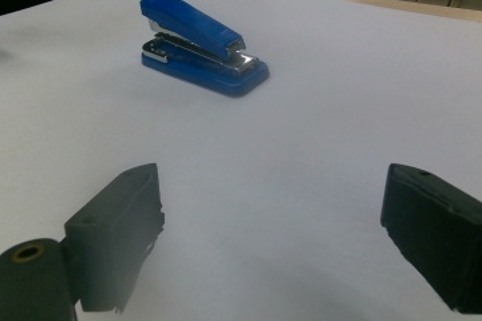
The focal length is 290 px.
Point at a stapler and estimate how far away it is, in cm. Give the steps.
Position in the image: (192, 51)
Edges: (189, 80), (211, 18)
Apparent span = √((211 − 189)² + (80 − 18)²) = 66 px
True span ≈ 5.5 cm
Depth = focal length × true span / apparent span = 290 × 5.5 / 66 = 24.2 cm
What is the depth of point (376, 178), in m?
0.17
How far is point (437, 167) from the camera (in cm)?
17.1
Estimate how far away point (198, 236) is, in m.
0.15
